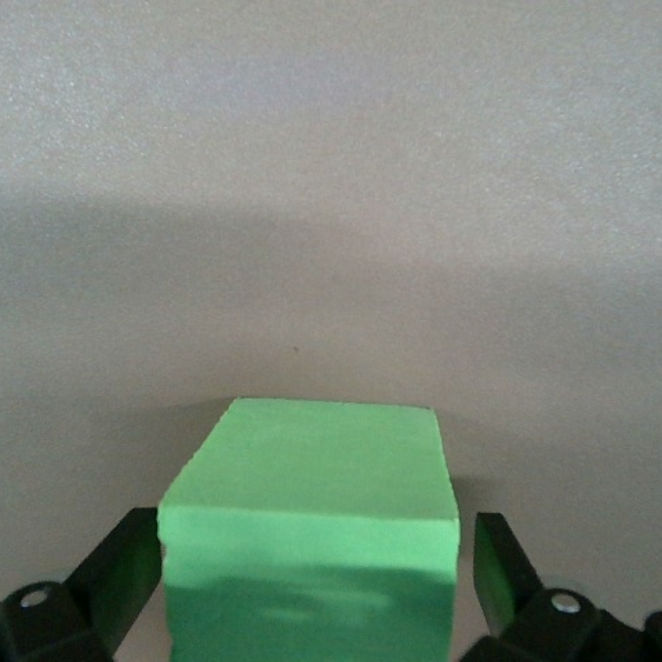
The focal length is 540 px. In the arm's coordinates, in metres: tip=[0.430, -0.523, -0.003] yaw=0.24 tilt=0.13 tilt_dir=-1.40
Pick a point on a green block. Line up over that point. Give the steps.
Green block: pixel (315, 510)
Spot straight below the gripper: (319, 531)
Error right in the picture ≈ 0.005 m
Error up in the picture ≈ 0.042 m
Picture right, in the arm's axes = (cos(yaw), sin(yaw)) = (cos(0.24), sin(0.24)) = (0.971, 0.238)
Picture up, in the arm's axes = (-sin(yaw), cos(yaw)) = (-0.238, 0.971)
Move = error right × picture right + error up × picture up = 0.005 × (0.971, 0.238) + 0.042 × (-0.238, 0.971) = (-0.005, 0.042) m
New position = tip + move = (0.430, -0.523) + (-0.005, 0.042) = (0.425, -0.481) m
Distance to move = √((-0.005)² + 0.042²) = 0.042 m
Lined up before moving (within 0.02 m)? 0.042 ≥ 0.02, so no
